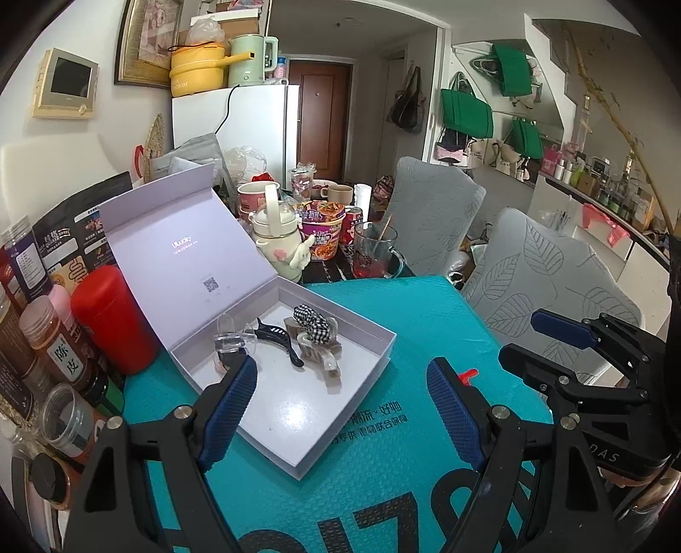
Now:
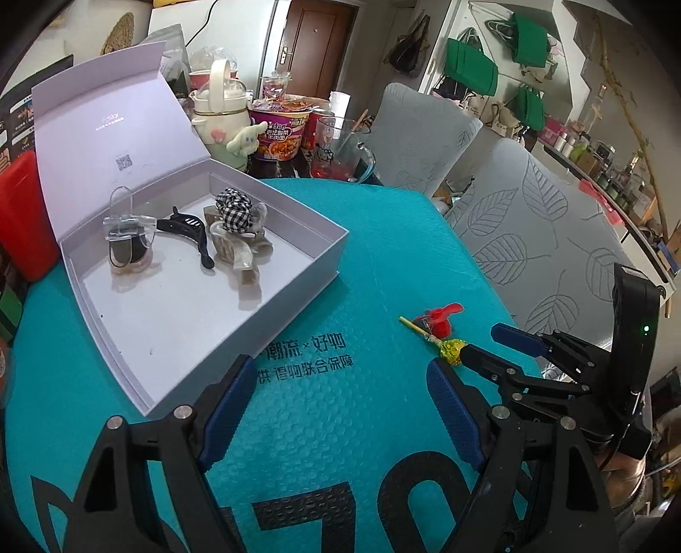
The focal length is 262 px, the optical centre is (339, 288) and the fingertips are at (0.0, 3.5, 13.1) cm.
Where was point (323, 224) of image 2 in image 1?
[379, 330]
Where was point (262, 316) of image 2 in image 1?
[352, 402]
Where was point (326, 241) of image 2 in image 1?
[383, 342]
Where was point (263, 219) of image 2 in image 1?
[335, 330]
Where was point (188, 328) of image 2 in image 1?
[294, 410]
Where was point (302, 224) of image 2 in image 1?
[363, 330]
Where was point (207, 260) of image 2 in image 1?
[297, 361]
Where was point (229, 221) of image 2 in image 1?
[317, 338]
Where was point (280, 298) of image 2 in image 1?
[361, 388]
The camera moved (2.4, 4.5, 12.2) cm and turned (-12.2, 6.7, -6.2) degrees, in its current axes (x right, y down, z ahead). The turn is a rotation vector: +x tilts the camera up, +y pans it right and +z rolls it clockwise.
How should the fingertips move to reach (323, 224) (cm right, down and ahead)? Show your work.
Same point in image 1: (379, 330)
Lens distortion: small
Corrected for the turn = (379, 330) rotated by (12.2, -6.7, 6.2) degrees = (346, 276)
Parallax in y = 276 - 224 = 52 px
Pixels from centre = 276 - 288 = -12 px
Depth = (focal length · move down - pixels from centre · move ahead) / parallax = (262 · 4.5 - (-12) · 12.2) / 52 = (1179 - (-146.4)) / 52 = 1325.4 / 52 = 25.5 cm
Right of the camera ≈ -1.5 cm
Down from the camera ≈ -6.4 cm
From the fingertips = (right, down, depth) - fingertips = (-1.5, -6.4, 25.5) - (0.0, 3.5, 13.1) = (-1.5, -9.9, 12.4) cm
Would the fingertips close on that exact spot? no
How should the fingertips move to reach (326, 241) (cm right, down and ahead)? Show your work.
Same point in image 1: (383, 342)
Lens distortion: small
Corrected for the turn = (383, 342) rotated by (12.2, -6.7, 6.2) degrees = (348, 288)
Parallax in y = 288 - 241 = 47 px
Pixels from centre = 288 - 288 = 0 px
Depth = (focal length · move down - pixels from centre · move ahead) / parallax = (262 · 4.5 - 0 · 12.2) / 47 = (1179 - 0) / 47 = 1179 / 47 = 25.1 cm
Right of the camera = (x - centre x) · depth / focal length = (326 - 339) · 25.1 / 262 = -1.2 cm
Down from the camera = (y - centre y) · depth / focal length = (241 - 288) · 25.1 / 262 = -4.5 cm
From the fingertips = (right, down, depth) - fingertips = (-1.2, -4.5, 25.1) - (0.0, 3.5, 13.1) = (-1.2, -8.0, 12.0) cm
Would the fingertips close on that exact spot? no
